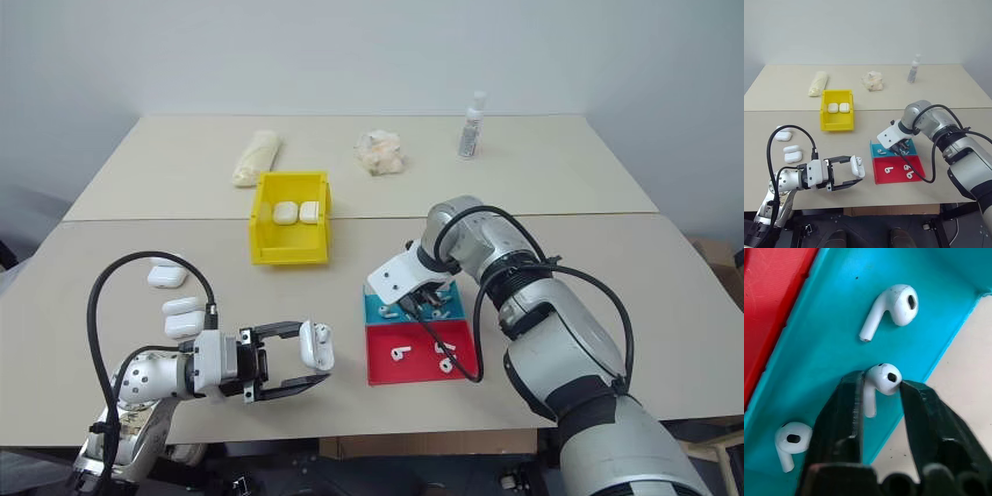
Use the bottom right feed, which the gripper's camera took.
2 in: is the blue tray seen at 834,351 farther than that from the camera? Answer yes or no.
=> Yes.
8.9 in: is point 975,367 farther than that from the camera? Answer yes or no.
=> No.
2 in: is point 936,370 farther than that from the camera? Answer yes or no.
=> Yes.
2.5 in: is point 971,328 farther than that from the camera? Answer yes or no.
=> Yes.
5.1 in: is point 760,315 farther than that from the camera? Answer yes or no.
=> No.
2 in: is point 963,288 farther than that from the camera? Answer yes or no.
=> Yes.
